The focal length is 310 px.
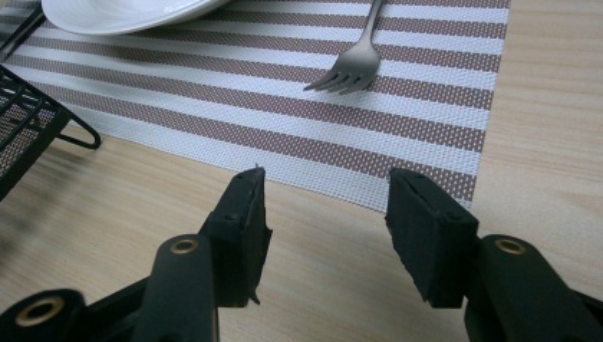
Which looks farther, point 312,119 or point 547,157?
point 312,119

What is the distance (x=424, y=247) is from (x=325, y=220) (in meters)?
0.060

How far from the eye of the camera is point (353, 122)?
0.495 feet

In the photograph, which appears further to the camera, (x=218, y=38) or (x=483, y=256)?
(x=218, y=38)

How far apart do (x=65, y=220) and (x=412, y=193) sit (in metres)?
0.178

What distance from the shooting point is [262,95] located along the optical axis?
0.174 metres

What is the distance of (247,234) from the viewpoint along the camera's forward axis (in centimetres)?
7.1

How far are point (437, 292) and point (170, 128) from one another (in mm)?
160

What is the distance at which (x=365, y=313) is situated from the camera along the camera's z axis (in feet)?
0.366

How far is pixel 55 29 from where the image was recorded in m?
0.271

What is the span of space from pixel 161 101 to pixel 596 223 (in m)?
0.215

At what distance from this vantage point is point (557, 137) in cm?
12.5

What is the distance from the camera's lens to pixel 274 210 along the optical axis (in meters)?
0.139

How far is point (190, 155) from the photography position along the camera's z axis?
0.542ft

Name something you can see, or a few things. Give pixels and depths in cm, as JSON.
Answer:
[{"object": "fork", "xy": [351, 69], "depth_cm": 16.2}]

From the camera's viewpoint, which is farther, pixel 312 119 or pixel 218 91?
pixel 218 91

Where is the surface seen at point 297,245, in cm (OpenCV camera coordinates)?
(-0.1, 3.1, 12.9)

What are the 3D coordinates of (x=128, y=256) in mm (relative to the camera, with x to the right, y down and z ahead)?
(-81, 40, 145)
